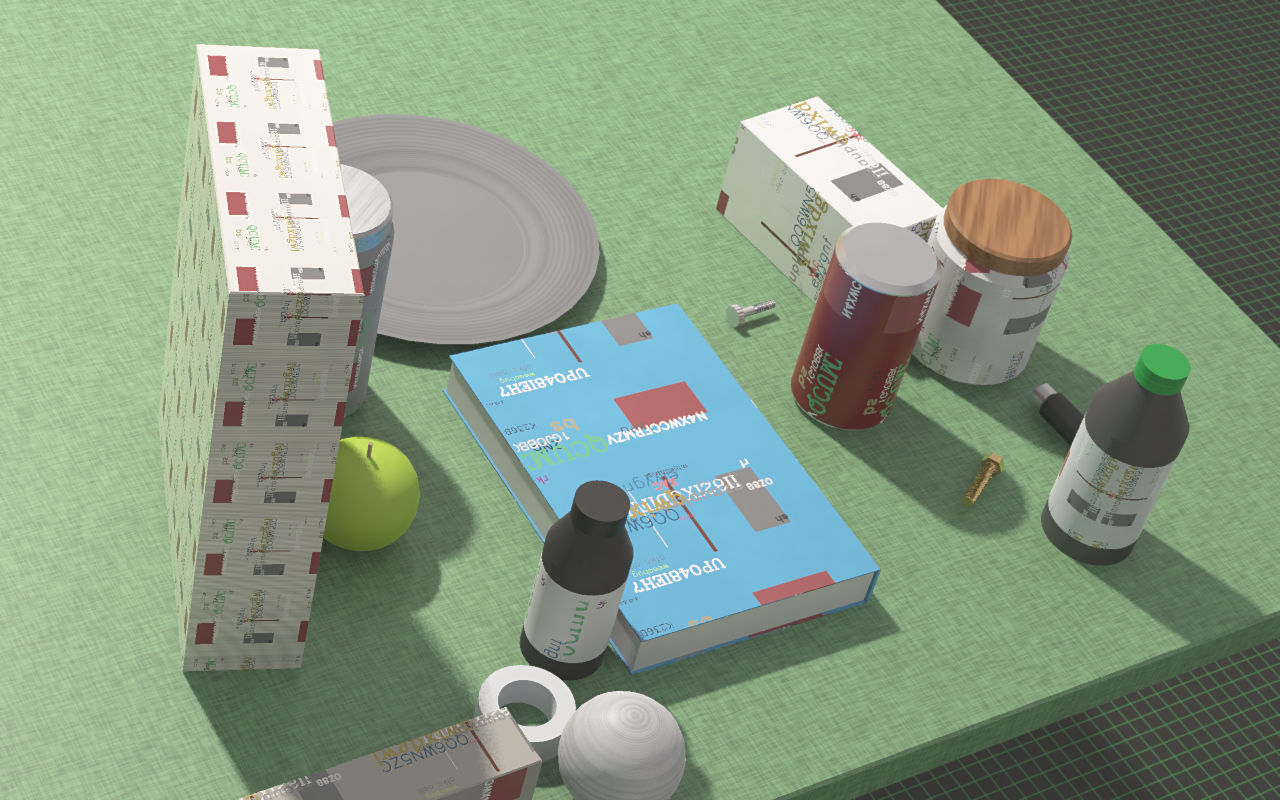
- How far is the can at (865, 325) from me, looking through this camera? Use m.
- approximately 1.53 metres
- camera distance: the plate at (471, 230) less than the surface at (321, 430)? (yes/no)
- no
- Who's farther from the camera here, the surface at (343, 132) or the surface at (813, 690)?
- the surface at (343, 132)
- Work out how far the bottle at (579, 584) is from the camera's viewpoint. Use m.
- approximately 1.35 metres
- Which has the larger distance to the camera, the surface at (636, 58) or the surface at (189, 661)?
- the surface at (636, 58)
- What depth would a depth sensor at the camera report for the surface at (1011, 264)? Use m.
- approximately 1.58 metres
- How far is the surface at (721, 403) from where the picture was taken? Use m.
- approximately 1.55 metres
